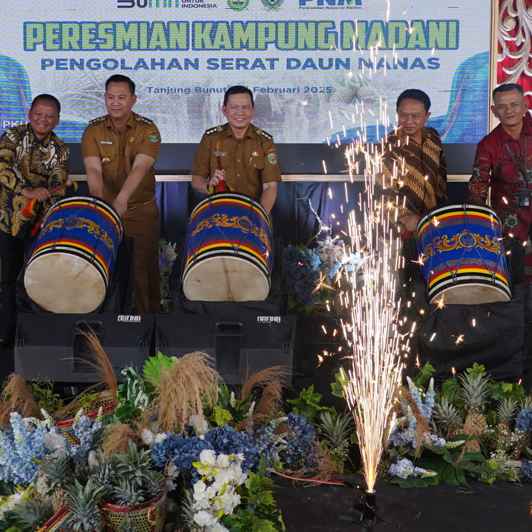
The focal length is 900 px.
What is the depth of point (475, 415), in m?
3.30
